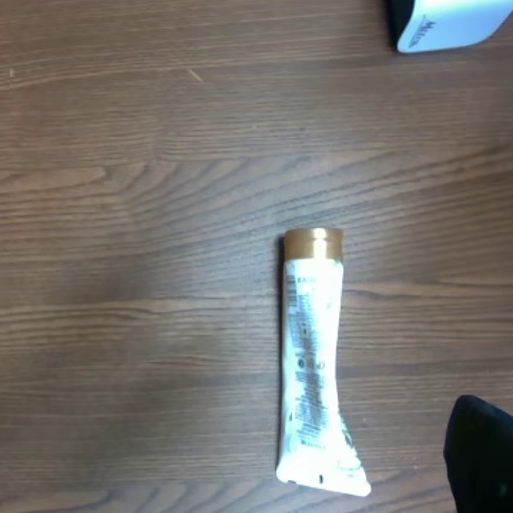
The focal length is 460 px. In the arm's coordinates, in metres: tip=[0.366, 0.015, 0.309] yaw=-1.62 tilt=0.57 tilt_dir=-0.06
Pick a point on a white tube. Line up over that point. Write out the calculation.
White tube: pixel (317, 458)
Going straight down, the gripper lands at: (190, 336)
Error right in the picture ≈ 0.101 m
Error up in the picture ≈ -0.092 m
Picture right, in the arm's axes = (cos(yaw), sin(yaw)) = (cos(-1.62), sin(-1.62)) = (-0.049, -0.999)
Picture up, in the arm's axes = (-sin(yaw), cos(yaw)) = (0.999, -0.049)
Move = error right × picture right + error up × picture up = 0.101 × (-0.049, -0.999) + (-0.092) × (0.999, -0.049) = (-0.097, -0.096) m
Target = tip + move = (0.366, 0.015) + (-0.097, -0.096) = (0.269, -0.081) m
Distance to move = √((-0.097)² + (-0.096)²) = 0.136 m
Lined up before the move (within 0.02 m)? 0.136 ≥ 0.02, so no
